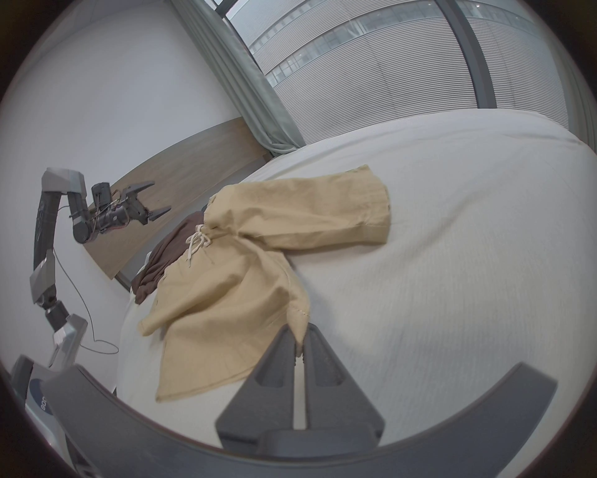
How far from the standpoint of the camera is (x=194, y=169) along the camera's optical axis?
88.8 centimetres

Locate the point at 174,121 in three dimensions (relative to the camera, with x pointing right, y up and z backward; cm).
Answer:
(-85.8, 81.1, -78.1)

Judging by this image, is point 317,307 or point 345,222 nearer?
point 317,307

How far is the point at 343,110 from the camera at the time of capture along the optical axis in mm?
911

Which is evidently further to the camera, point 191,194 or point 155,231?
point 191,194

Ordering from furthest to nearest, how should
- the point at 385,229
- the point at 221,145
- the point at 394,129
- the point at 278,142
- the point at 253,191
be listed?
the point at 278,142 > the point at 221,145 > the point at 394,129 > the point at 253,191 > the point at 385,229

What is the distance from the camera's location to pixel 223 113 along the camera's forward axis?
1040mm

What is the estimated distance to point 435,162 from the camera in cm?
18.9

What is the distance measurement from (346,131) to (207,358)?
4.367 feet

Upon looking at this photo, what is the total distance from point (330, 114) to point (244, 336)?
1.323 meters

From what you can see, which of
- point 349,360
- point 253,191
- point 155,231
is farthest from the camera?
point 155,231

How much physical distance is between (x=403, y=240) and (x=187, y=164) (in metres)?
1.188

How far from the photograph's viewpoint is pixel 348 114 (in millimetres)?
911

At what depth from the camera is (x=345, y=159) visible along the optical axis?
38.2 centimetres

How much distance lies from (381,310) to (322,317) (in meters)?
0.042

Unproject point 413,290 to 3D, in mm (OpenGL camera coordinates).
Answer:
(78, -34, -92)

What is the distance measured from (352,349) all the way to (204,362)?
13.1cm

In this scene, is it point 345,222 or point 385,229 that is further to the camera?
point 345,222

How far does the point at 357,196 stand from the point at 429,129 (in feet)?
1.371

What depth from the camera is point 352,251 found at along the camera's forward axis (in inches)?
5.72

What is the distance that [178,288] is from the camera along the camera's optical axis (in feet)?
0.829

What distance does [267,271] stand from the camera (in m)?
0.146

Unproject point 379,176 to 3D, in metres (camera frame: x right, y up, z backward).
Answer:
(0.130, 0.101, -0.233)
